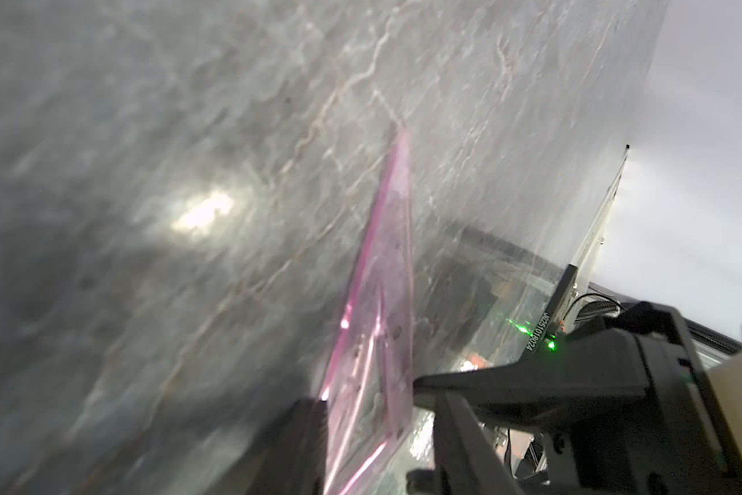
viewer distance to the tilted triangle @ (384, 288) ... 10.7 centimetres
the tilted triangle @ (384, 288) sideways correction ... Right: 0.3 centimetres
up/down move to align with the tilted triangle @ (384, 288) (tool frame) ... Up: 1.9 centimetres
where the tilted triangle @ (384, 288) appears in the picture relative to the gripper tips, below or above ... Above
